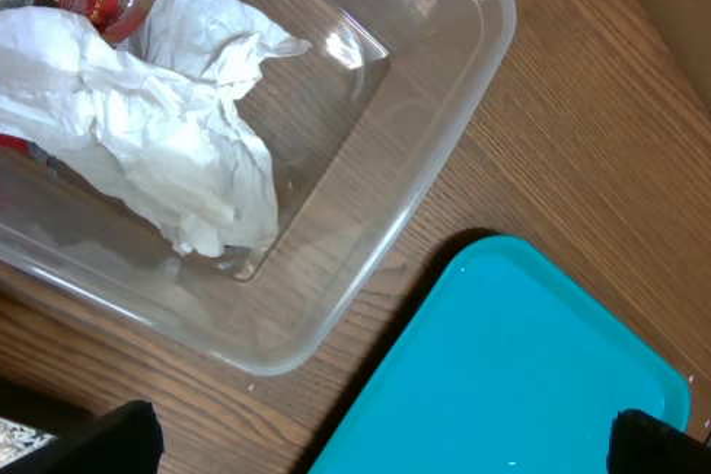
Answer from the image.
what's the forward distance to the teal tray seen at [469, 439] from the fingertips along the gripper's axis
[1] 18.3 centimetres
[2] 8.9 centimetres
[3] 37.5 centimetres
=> 1
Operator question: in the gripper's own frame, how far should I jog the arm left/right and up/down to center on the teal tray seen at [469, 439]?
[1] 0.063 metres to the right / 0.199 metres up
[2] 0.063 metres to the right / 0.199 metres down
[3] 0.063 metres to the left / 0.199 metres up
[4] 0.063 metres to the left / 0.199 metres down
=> 2
